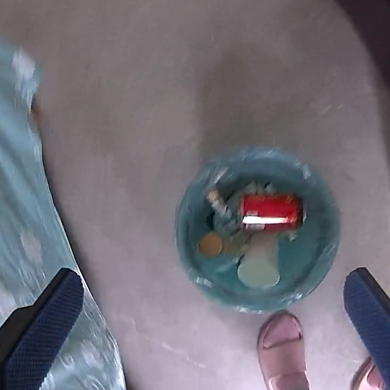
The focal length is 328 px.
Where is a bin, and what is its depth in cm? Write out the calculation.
Pixel: (206, 274)
Endpoints: (183, 195), (331, 265)
Size in pixels = sqrt((331 - 183)**2 + (265 - 195)**2) = 164 px
Actual size ~ 24.7 cm
Depth = focal length * actual size / size in pixels = 328 * 24.7 / 164 = 49.4 cm
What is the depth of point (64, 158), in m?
0.737
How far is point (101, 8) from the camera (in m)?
0.819
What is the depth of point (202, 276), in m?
0.465
